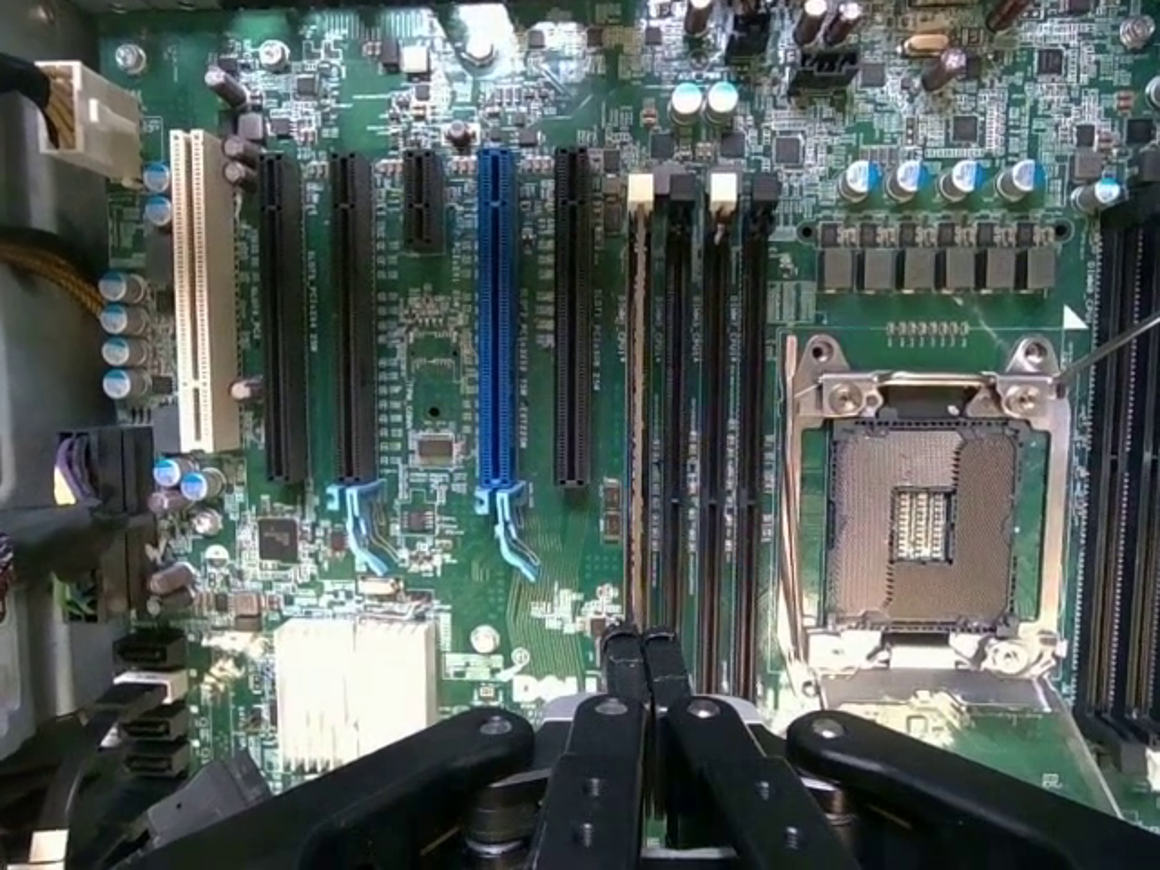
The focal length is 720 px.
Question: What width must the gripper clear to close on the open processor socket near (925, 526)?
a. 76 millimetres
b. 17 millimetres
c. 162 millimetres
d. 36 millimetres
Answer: a. 76 millimetres

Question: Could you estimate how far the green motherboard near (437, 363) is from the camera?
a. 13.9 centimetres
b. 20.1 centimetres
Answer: b. 20.1 centimetres

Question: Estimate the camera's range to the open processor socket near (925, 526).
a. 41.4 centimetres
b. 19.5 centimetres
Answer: b. 19.5 centimetres

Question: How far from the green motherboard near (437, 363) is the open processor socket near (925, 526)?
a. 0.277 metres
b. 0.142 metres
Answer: b. 0.142 metres

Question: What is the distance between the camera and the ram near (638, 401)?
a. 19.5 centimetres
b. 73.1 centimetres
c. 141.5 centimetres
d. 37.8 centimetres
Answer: a. 19.5 centimetres

